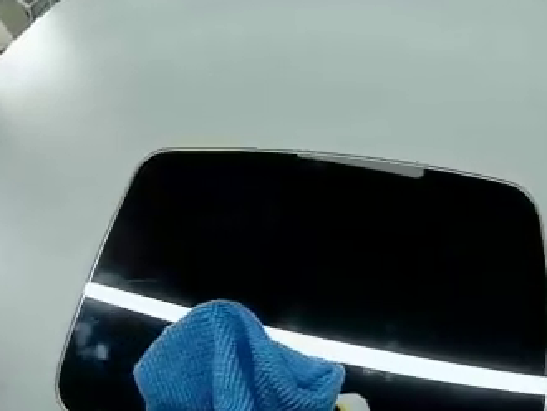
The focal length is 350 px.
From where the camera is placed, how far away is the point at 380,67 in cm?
23.7

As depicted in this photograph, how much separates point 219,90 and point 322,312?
175 millimetres

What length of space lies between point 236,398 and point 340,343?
5.4 centimetres

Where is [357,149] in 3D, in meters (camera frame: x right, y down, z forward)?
(0.047, -0.032, 0.192)

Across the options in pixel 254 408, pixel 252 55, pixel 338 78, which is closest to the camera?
pixel 254 408

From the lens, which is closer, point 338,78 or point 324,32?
point 338,78

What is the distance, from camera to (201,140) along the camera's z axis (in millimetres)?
214

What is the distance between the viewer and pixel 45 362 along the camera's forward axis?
145 mm

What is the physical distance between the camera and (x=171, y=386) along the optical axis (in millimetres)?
101

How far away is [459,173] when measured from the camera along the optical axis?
174 mm

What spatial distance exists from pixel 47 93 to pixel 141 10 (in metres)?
0.170

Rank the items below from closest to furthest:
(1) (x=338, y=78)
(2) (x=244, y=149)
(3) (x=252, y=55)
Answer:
(2) (x=244, y=149) → (1) (x=338, y=78) → (3) (x=252, y=55)

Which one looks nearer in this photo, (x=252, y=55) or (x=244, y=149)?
(x=244, y=149)

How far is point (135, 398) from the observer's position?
0.128 meters

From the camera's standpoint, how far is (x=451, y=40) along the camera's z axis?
0.258m

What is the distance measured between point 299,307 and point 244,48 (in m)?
0.221

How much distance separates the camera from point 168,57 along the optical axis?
11.37 inches

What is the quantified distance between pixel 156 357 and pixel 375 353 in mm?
85

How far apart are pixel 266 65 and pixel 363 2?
15.5 centimetres

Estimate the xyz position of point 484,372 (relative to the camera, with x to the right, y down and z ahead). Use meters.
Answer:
(0.092, 0.063, 0.115)

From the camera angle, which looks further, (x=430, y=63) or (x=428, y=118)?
(x=430, y=63)

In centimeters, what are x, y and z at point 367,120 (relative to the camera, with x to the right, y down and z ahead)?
(5.8, -5.4, 20.6)

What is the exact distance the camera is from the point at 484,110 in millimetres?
205
